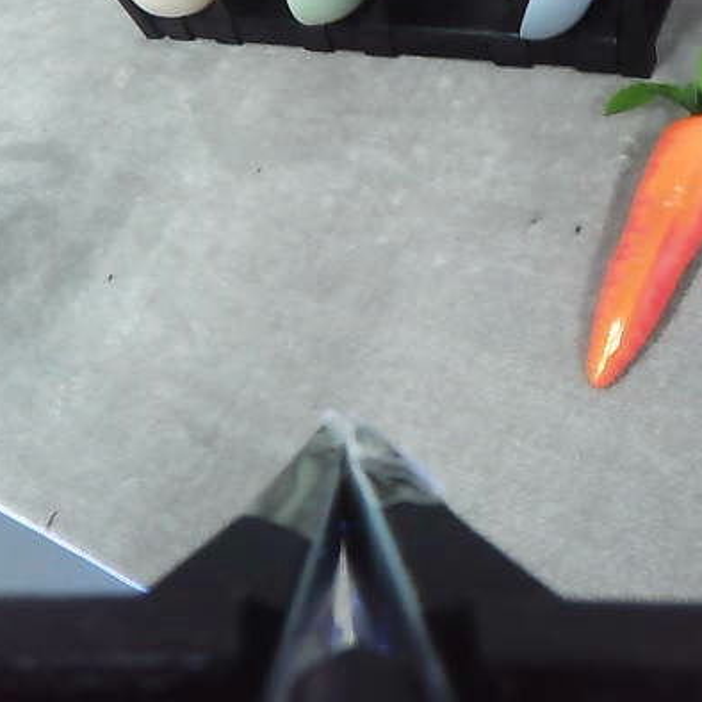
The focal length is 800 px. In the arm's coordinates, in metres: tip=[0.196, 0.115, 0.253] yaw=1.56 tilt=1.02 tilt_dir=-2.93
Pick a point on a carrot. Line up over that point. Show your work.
Carrot: at (665, 243)
Going straight down, the gripper lands at: (539, 684)
Gap right in the image: about 0.085 m
Gap up in the image: about 0.174 m
Image right, in the arm's axes = (cos(yaw), sin(yaw)) = (cos(1.56), sin(1.56)) = (0.011, 1.000)
Image up, in the arm's axes = (-sin(yaw), cos(yaw)) = (-1.000, 0.011)
Move = gap right * image right + gap up * image up = 0.085 * (0.011, 1.000) + 0.174 * (-1.000, 0.011) = (-0.173, 0.087) m
Goal = tip + move = (0.196, 0.115) + (-0.173, 0.087) = (0.023, 0.202) m
Length of the move = sqrt((-0.173)^2 + 0.087^2) = 0.194 m
Lined up to begin with (within 0.02 m)? 0.194 >= 0.02, so no
